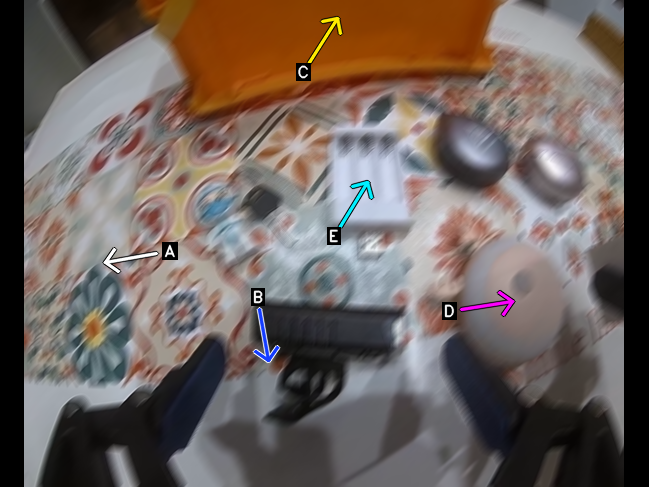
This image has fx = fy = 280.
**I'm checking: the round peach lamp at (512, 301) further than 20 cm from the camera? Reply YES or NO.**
NO

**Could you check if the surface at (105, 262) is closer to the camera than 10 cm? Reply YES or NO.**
NO

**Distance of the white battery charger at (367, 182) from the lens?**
17.1 cm

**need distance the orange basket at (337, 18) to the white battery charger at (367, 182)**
13.0 cm

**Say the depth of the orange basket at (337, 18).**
15.8 cm

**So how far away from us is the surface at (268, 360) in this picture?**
14.4 cm

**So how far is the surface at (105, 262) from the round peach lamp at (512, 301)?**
27.3 cm

